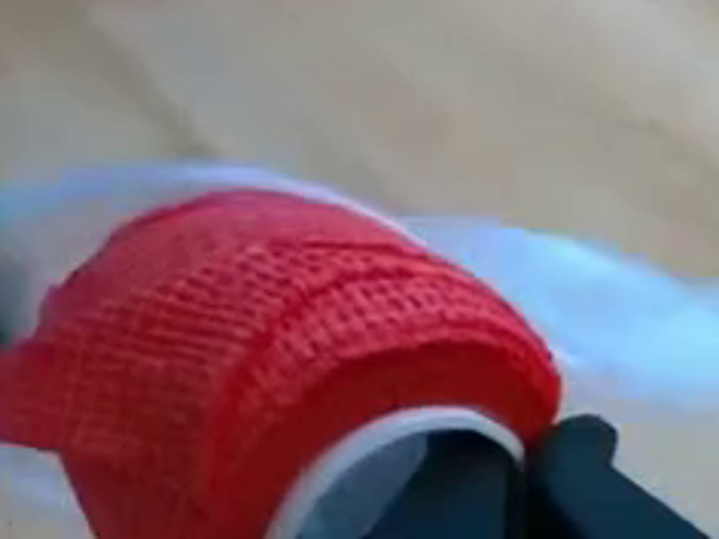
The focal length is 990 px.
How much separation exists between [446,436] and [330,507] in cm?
1.3

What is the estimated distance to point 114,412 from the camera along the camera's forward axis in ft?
0.345

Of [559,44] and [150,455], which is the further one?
[559,44]

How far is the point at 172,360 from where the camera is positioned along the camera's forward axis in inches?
4.01

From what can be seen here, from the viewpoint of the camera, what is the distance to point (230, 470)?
9.4 centimetres

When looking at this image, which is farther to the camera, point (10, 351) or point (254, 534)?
point (10, 351)

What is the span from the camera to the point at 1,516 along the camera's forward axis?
0.396 metres

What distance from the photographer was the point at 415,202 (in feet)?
1.343

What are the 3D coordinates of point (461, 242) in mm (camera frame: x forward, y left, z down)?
(396, -42, -11)

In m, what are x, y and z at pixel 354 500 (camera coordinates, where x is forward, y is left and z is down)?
(0.095, 0.000, 0.023)

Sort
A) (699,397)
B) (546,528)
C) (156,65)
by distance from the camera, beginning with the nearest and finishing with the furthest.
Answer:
(546,528)
(699,397)
(156,65)

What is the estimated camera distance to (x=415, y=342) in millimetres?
96

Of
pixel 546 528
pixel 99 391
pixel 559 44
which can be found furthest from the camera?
pixel 559 44

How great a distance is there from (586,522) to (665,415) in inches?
11.29

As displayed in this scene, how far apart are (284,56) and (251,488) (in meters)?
0.382

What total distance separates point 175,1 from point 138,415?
41.7 centimetres

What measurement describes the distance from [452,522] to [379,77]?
1.234 feet

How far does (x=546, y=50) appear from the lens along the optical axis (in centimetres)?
42.4

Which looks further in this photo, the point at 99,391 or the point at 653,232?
the point at 653,232

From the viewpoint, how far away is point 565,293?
0.376 metres

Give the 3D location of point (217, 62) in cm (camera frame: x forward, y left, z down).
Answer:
(46.6, 6.5, -9.6)

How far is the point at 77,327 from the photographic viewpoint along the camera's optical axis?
0.114 m

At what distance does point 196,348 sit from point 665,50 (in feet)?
1.169
